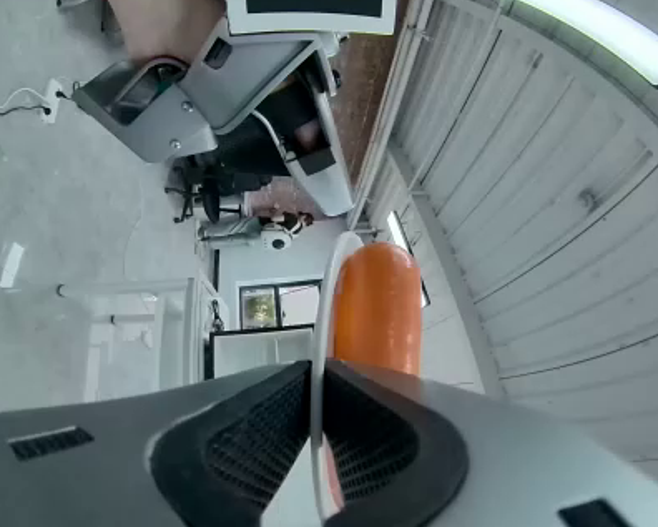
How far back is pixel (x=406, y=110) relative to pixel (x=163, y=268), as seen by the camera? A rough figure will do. 0.6 meters
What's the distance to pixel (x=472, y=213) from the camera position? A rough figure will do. 2.1 meters
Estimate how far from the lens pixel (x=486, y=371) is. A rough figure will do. 2.0 meters
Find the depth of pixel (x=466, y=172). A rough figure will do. 2.1 meters
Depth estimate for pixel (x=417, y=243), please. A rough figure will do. 3.1 meters
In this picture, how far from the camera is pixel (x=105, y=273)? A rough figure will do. 1.3 meters
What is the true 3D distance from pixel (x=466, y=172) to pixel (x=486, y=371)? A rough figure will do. 1.8 meters
